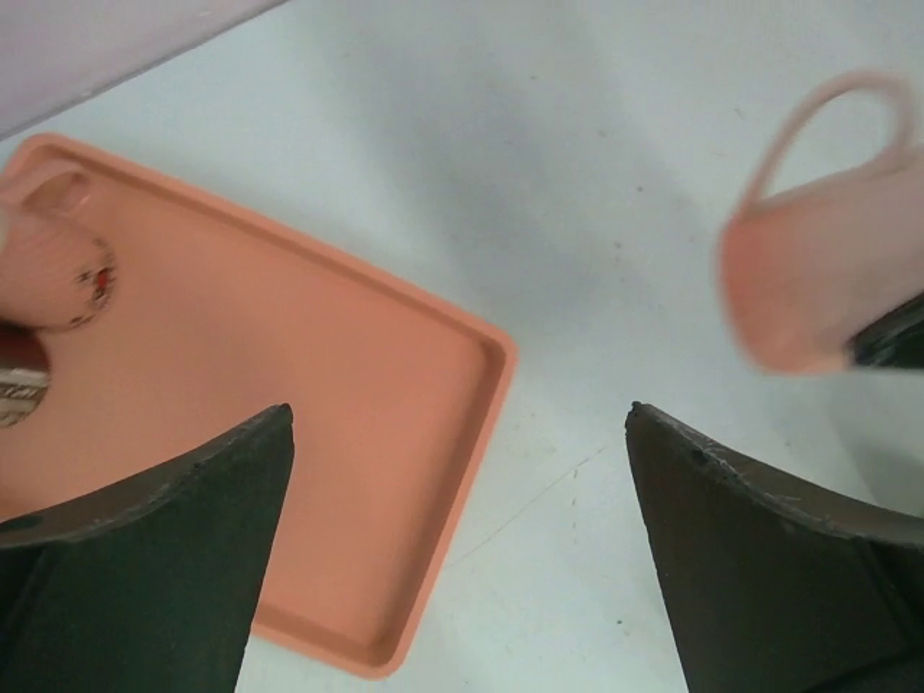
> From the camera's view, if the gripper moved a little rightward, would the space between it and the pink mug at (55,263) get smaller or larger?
larger
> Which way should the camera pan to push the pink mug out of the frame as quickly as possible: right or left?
right
